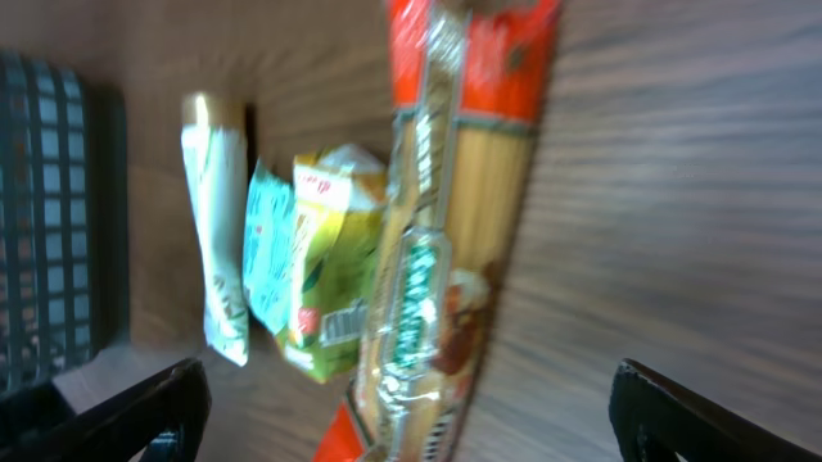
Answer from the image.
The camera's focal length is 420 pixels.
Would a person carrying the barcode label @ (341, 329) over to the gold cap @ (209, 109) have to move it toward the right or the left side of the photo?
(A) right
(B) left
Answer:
(B) left
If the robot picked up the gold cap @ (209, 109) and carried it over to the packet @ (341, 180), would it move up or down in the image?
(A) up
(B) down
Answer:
(B) down
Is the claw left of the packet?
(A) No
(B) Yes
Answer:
(A) No
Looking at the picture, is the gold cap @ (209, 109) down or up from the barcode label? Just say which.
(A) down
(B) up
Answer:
(B) up
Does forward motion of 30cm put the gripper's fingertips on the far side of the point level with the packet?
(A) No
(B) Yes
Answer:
(B) Yes
